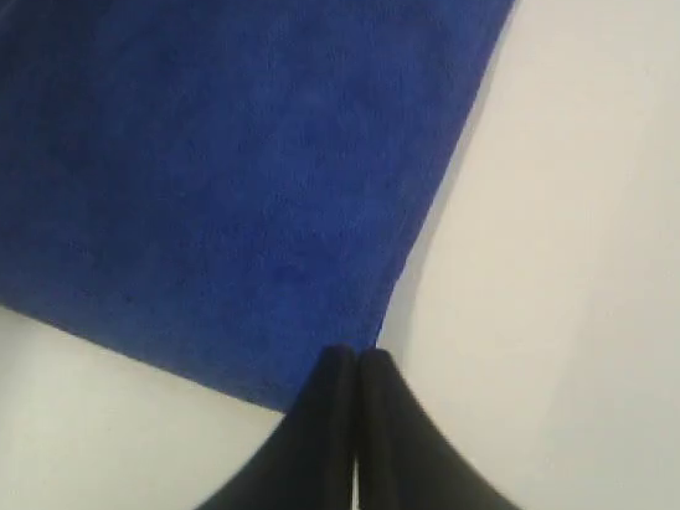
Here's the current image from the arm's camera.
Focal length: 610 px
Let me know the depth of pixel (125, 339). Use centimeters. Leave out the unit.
24.1
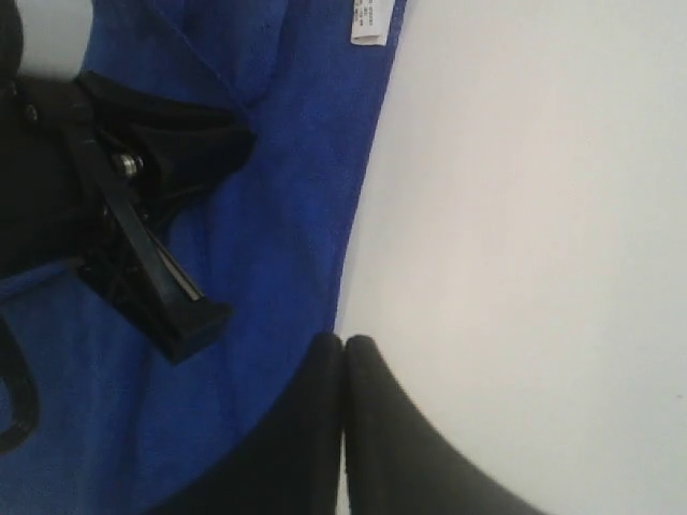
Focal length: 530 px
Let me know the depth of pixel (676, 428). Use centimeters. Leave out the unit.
19.2
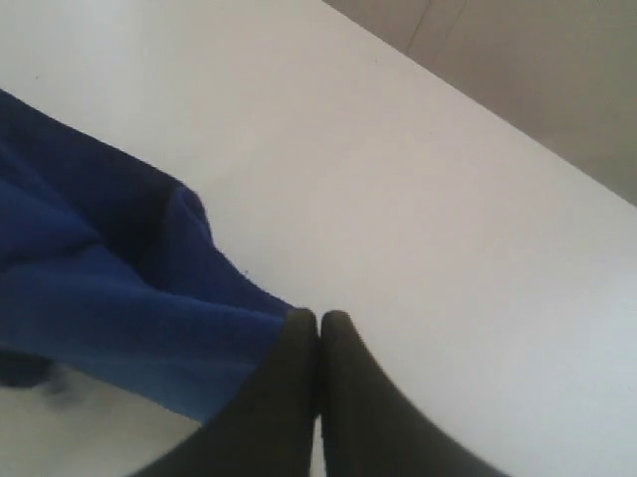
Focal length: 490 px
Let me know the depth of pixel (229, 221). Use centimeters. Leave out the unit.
45.5
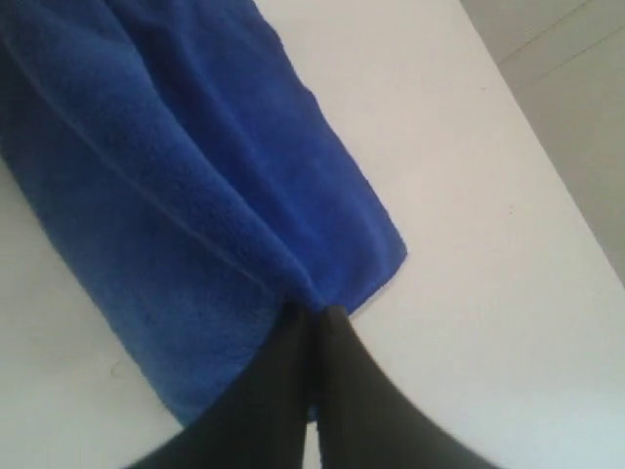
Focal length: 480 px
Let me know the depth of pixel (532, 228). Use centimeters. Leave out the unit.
43.7
